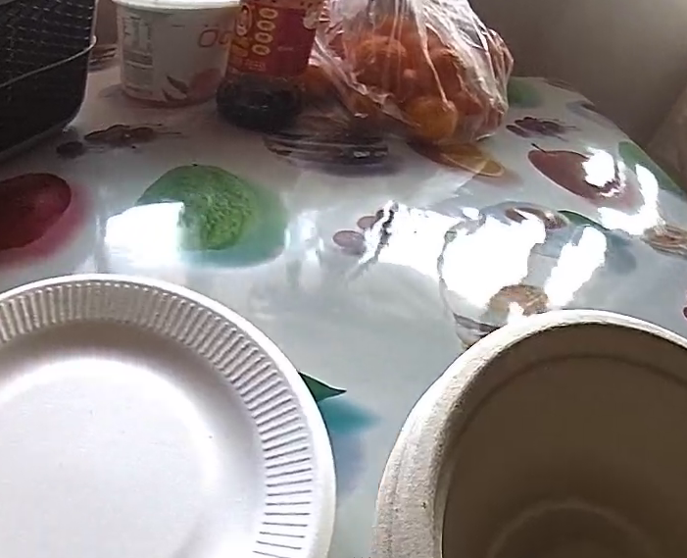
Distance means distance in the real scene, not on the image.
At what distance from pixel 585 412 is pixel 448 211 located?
0.26 m

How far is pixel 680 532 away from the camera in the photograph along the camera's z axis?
0.14m

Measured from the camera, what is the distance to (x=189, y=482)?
7.56 inches

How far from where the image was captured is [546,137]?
0.55 m

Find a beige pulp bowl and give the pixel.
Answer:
[638,460]

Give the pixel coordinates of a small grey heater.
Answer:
(11, 58)

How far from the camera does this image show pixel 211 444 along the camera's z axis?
20.5 cm

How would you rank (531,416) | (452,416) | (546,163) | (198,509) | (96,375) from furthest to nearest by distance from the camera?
(546,163) > (96,375) > (198,509) > (531,416) > (452,416)

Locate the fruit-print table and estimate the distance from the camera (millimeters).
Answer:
[344, 244], 338 millimeters

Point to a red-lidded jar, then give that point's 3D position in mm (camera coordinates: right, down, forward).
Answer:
(285, 19), at (-43, -178, 382)

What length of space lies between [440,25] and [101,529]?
435 mm

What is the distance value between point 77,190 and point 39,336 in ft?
0.47

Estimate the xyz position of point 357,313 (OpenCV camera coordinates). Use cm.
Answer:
(0.7, 1.7, 29.6)

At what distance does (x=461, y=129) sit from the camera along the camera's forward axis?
18.46 inches

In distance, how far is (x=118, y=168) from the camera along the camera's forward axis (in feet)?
1.19

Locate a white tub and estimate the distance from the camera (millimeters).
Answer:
(172, 33), 403 millimeters

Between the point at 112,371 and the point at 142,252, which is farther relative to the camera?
the point at 142,252

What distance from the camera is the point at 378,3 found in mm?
437

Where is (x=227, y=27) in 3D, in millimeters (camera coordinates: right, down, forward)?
(-90, -191, 421)

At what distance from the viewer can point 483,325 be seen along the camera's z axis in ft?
1.01

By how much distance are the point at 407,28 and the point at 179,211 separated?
237 millimetres

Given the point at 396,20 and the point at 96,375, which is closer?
the point at 96,375
